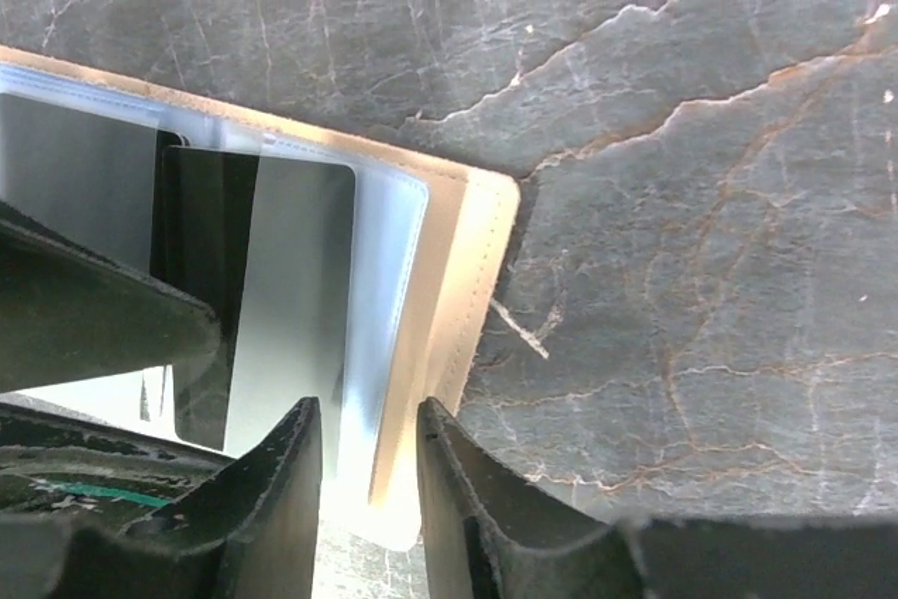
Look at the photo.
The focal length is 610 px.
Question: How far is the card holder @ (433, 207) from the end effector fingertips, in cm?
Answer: Around 5.1 cm to the card holder @ (433, 207).

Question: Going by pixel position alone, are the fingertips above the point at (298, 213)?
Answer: No.

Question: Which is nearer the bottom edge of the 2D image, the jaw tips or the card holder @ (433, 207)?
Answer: The jaw tips are closer to the bottom edge than the card holder @ (433, 207).

